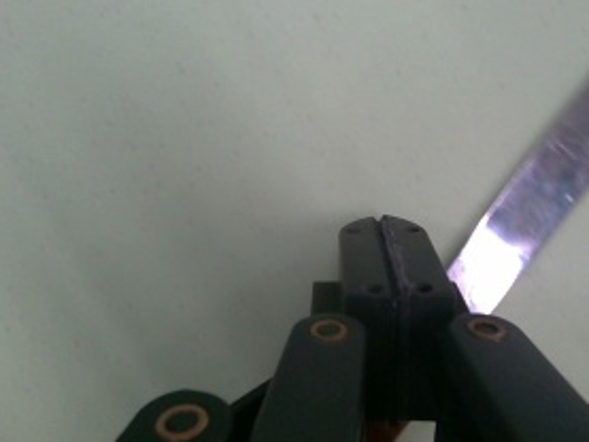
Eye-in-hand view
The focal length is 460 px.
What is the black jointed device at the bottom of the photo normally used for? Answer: Grasping and picking things up
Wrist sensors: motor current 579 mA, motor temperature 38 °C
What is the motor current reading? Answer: 579 mA
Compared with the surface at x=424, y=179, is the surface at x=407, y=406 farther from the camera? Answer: No
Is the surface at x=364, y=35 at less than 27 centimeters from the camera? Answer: Yes
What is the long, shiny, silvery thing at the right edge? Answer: A flat metal strip, possibly a blade
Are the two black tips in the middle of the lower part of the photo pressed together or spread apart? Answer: Pressed together
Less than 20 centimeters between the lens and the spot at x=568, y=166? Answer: Yes
